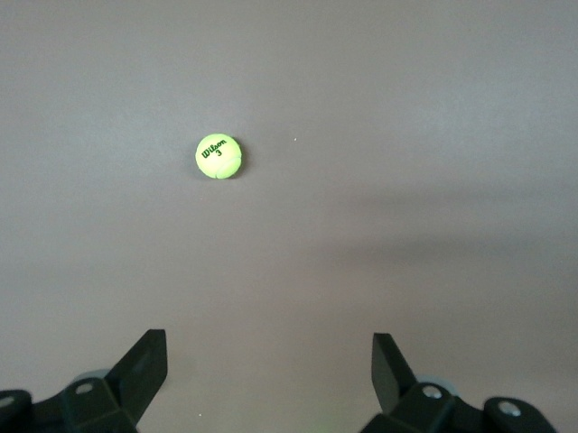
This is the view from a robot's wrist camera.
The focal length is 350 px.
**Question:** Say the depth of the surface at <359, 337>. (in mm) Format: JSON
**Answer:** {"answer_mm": 625}

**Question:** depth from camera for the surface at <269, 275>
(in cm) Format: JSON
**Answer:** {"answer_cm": 60.5}

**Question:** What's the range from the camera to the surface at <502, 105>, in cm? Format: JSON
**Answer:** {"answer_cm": 56.6}

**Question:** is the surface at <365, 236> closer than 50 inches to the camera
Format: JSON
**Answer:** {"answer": true}

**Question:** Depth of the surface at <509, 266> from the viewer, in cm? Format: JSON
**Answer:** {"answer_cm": 60.9}

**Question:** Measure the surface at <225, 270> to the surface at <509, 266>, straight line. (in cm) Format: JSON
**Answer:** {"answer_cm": 49.7}

